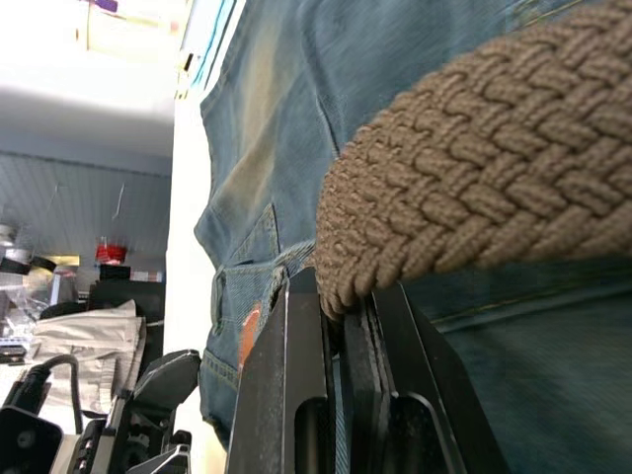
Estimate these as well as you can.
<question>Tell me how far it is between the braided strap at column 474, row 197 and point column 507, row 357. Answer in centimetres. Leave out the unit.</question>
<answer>5.9</answer>
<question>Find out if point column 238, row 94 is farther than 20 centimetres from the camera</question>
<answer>yes</answer>
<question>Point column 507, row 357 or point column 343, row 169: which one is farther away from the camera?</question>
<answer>point column 507, row 357</answer>
